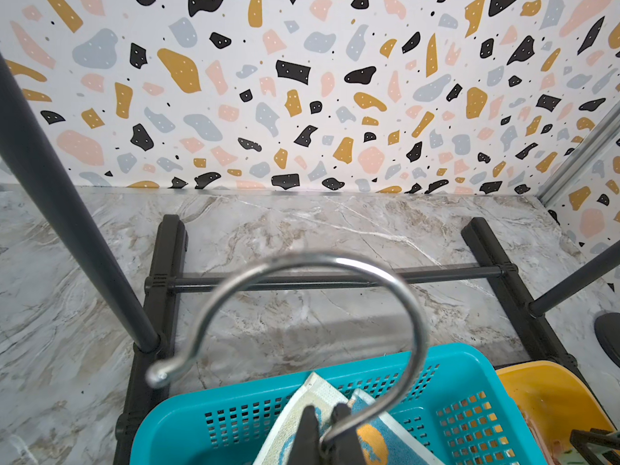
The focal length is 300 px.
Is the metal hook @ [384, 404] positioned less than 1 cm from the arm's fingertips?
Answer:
Nope.
